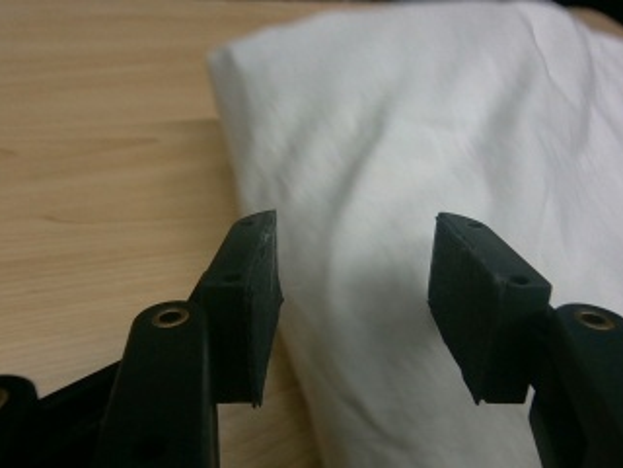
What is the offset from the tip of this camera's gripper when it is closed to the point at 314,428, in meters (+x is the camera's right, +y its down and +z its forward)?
(-0.010, 0.064, 0.042)

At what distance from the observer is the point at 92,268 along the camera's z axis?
18.7 centimetres

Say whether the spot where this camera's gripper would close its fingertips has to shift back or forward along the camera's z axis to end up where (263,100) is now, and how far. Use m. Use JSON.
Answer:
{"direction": "forward", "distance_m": 0.076}

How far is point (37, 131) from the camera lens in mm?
236

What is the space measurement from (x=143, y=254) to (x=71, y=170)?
0.070 metres

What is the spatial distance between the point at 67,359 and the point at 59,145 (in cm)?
12.9

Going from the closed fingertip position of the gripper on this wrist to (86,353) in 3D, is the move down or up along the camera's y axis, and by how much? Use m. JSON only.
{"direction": "down", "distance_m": 0.038}

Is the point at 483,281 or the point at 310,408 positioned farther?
the point at 310,408

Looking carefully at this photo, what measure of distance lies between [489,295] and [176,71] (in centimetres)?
28.5

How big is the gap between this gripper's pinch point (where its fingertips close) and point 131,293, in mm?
113

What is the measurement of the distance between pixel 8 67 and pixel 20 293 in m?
0.178

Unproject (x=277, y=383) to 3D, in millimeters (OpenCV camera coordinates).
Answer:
(-13, 58, 166)

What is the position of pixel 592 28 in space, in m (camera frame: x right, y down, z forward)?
(0.333, -0.243, 0.491)

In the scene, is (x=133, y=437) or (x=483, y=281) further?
(x=483, y=281)

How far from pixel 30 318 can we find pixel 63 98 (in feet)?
0.502

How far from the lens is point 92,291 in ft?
0.589

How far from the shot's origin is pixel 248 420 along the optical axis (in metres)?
0.156

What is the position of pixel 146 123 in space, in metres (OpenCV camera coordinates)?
(-0.099, -0.066, 0.255)

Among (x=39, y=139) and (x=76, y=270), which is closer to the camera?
(x=76, y=270)

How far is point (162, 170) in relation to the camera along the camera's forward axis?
0.232 m

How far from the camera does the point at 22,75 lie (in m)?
0.268

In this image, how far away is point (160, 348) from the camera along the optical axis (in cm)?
6.3

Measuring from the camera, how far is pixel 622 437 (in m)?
0.046

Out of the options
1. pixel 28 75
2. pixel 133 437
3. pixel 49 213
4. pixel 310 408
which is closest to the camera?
pixel 133 437

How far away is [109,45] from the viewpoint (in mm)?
306

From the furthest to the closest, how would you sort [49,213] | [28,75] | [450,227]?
[28,75] > [49,213] > [450,227]

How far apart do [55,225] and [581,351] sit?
212mm
